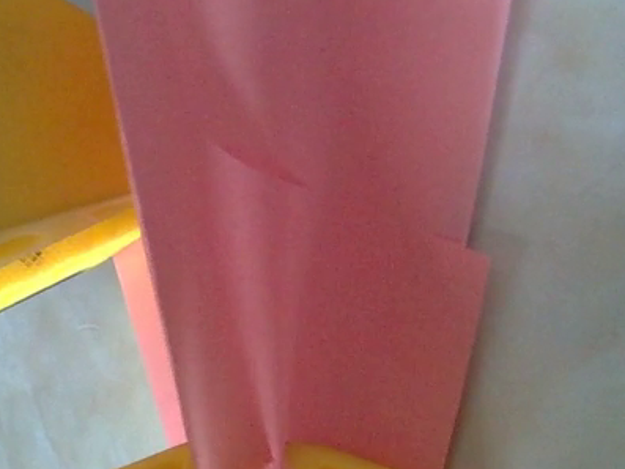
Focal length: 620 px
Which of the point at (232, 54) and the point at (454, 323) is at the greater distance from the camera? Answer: The point at (232, 54) is further away.
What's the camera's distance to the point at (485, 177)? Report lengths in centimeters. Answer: That's 8.0 cm.
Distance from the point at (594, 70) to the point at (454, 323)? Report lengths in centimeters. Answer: Roughly 3.5 cm.
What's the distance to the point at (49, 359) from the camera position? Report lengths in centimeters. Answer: Maybe 16.3 cm.
